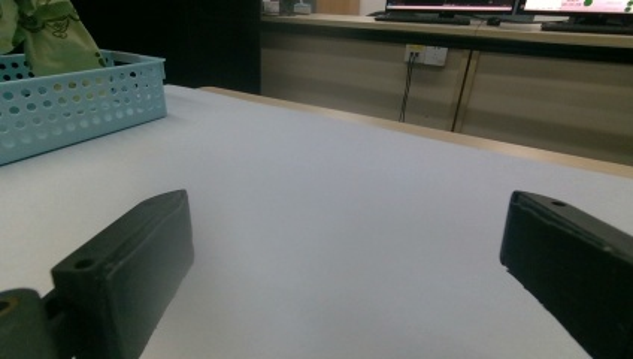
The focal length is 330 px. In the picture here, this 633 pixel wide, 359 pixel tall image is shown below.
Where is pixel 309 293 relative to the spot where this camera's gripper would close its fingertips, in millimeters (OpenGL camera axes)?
(-13, -67, -94)

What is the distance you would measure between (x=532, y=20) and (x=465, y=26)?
13.77 inches

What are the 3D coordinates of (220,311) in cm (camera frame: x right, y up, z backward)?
(-5.7, -8.0, -19.3)

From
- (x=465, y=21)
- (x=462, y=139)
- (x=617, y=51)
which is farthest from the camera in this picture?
(x=465, y=21)

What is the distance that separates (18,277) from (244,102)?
408 millimetres

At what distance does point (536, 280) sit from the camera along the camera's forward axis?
7.8 centimetres

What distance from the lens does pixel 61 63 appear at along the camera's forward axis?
43.1cm

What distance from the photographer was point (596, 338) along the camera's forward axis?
6.5 centimetres

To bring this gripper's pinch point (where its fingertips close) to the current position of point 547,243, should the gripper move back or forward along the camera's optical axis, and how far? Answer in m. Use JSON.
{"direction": "back", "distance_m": 0.037}

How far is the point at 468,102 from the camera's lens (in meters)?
1.39

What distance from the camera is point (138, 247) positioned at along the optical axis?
63 millimetres

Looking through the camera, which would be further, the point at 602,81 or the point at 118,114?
the point at 602,81

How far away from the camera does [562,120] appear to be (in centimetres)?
125.4

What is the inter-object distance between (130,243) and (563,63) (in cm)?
152.3

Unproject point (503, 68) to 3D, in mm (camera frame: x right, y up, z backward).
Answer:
(744, 435, -1275)

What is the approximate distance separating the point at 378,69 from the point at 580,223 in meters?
1.51

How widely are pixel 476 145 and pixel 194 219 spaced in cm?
40.3

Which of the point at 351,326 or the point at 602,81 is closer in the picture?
the point at 351,326

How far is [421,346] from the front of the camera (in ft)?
0.58

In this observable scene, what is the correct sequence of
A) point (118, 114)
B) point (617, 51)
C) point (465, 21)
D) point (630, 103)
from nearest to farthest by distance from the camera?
point (118, 114)
point (617, 51)
point (630, 103)
point (465, 21)

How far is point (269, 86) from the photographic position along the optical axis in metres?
1.79

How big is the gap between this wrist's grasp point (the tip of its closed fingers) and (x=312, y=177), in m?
0.22

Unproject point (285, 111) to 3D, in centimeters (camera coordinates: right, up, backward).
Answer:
(-4.8, 10.7, -52.3)

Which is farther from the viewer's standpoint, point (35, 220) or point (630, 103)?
point (630, 103)

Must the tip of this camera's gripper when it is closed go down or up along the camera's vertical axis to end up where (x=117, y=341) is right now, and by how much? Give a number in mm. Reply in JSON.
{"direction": "down", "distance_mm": 22}

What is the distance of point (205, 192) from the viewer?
30.8 centimetres

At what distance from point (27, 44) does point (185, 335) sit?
45.6cm
